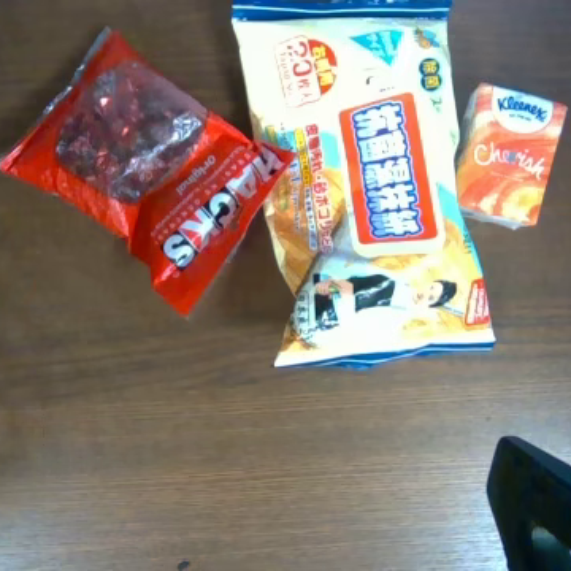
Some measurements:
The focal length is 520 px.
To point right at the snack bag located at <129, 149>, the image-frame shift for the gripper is up.
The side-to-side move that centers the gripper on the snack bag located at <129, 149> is 0.064 m to the left.
